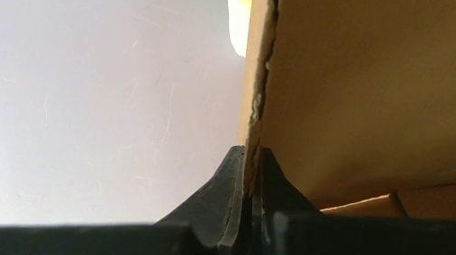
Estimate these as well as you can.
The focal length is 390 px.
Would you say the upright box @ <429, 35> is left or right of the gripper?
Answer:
The upright box @ <429, 35>? right.
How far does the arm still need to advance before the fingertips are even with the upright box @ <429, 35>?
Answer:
About 0.050 m, forward only.
